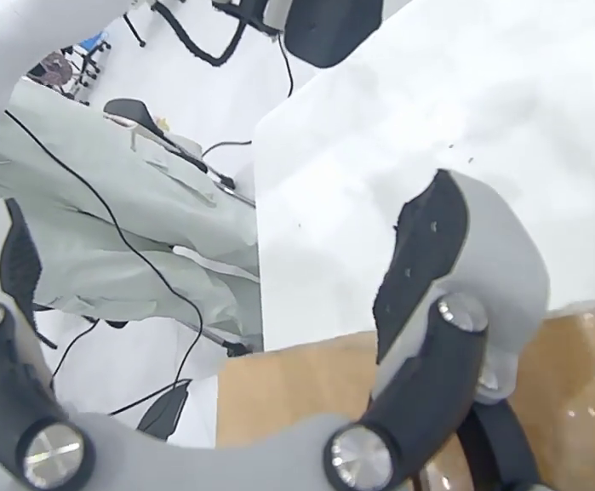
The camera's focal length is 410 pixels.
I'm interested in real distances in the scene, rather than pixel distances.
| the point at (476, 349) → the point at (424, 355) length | 9 mm |
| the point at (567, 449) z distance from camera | 132 mm |
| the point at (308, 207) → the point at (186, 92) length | 1863 mm |
